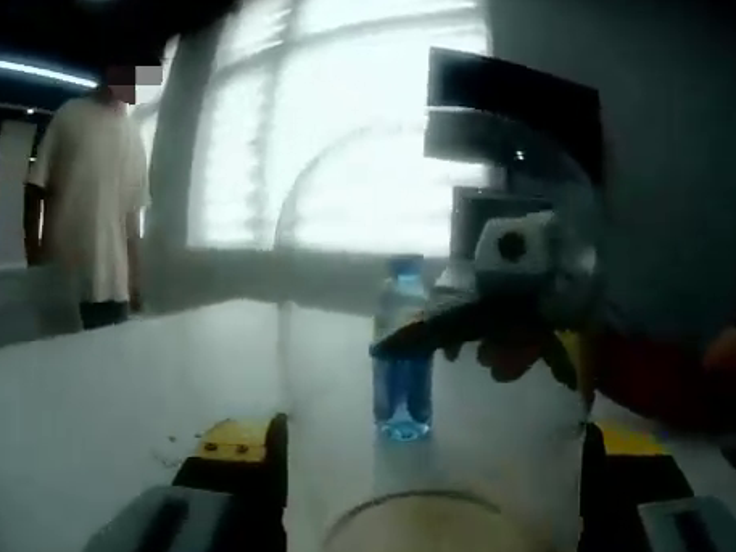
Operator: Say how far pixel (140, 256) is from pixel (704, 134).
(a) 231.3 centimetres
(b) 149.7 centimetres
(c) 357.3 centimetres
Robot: (c)
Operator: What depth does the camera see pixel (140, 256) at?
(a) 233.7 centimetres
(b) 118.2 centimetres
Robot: (a)
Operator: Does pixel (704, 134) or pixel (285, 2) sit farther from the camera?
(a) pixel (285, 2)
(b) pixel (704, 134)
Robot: (a)
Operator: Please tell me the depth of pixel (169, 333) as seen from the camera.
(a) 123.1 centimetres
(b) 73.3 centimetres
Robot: (b)
